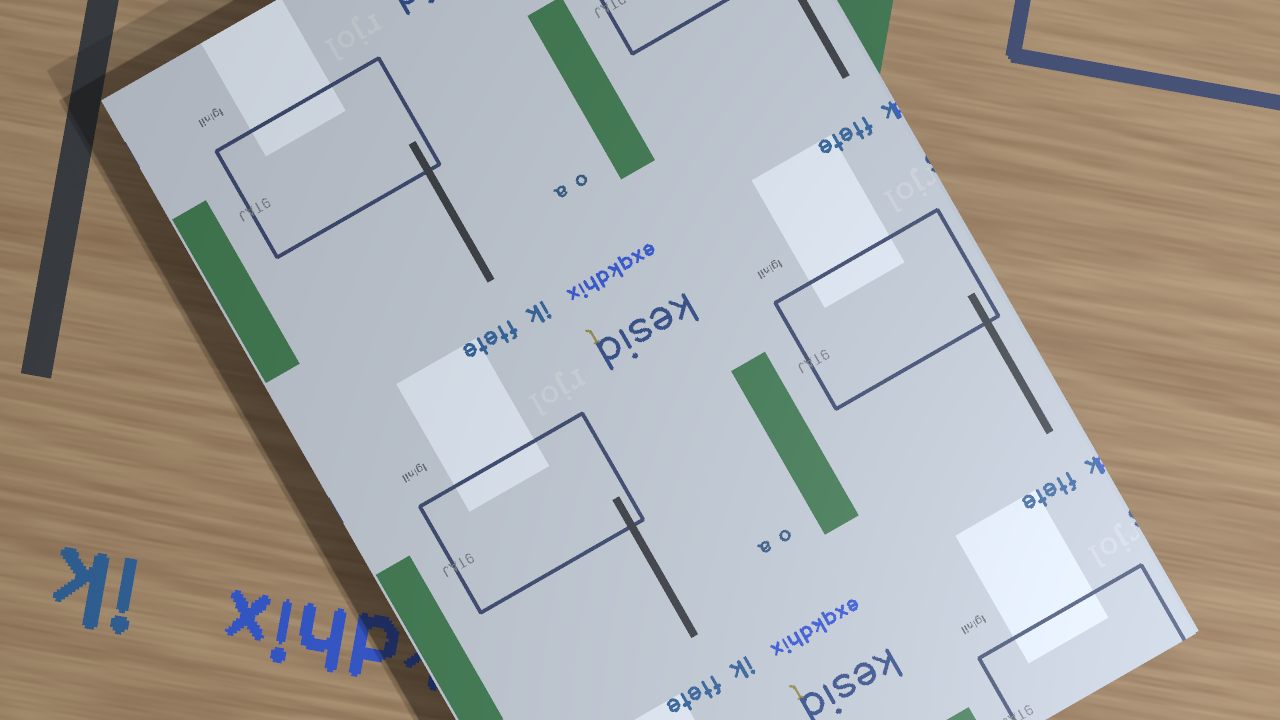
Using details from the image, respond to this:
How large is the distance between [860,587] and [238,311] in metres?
0.15

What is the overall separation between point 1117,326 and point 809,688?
11.1cm

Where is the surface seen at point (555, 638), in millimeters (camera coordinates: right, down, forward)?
(-18, 61, 476)

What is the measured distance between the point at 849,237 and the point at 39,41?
191 mm

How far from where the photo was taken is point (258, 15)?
476mm

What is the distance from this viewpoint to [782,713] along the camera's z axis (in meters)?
0.48

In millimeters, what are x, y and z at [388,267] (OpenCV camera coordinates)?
(-55, -20, 476)

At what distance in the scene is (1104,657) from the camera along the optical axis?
476 millimetres

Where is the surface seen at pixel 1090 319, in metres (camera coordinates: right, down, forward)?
(0.104, -0.009, 0.501)

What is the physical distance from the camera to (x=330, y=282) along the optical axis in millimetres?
476

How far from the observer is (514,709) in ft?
1.56

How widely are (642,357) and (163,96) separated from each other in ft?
0.39

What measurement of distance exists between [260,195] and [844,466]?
0.462ft

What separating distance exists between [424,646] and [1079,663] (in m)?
0.14

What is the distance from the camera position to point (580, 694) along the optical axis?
476 millimetres

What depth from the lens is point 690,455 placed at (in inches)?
18.75

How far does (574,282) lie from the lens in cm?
47.6

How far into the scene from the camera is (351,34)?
0.48 metres
